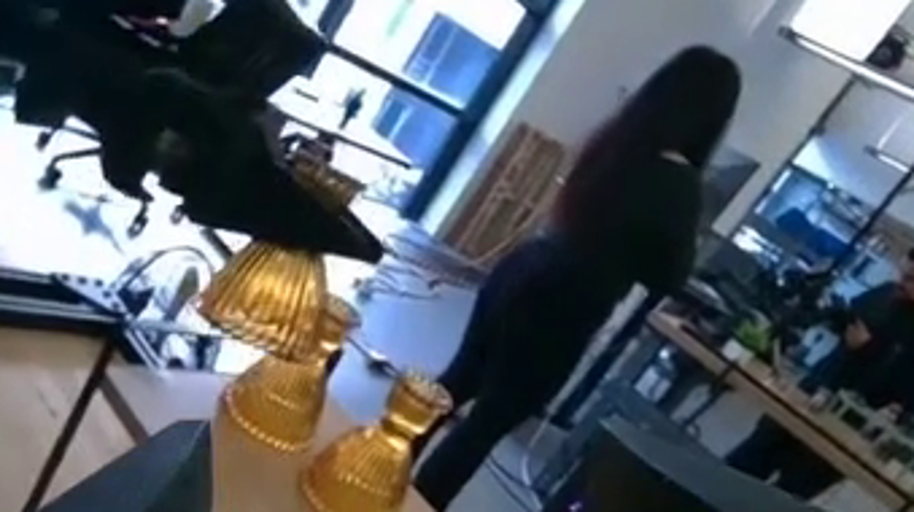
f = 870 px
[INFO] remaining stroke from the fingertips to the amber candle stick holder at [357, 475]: 35.6 centimetres.
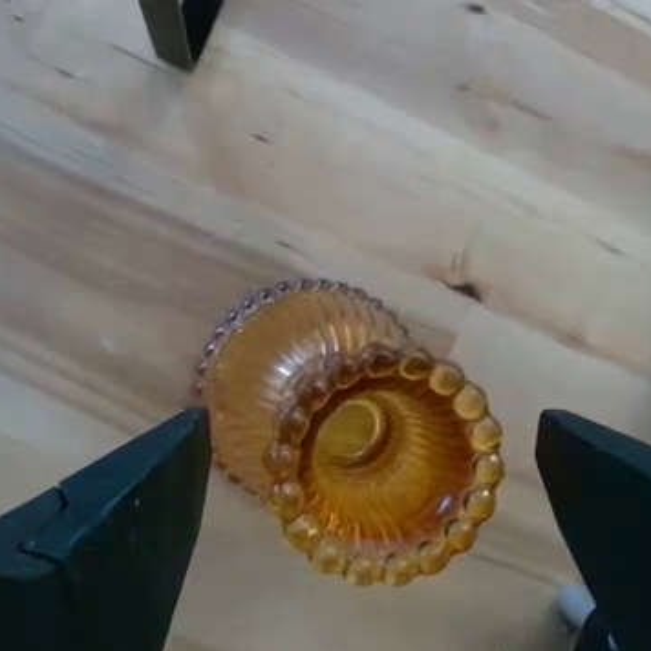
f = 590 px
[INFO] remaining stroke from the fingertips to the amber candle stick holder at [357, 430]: 0.9 centimetres.
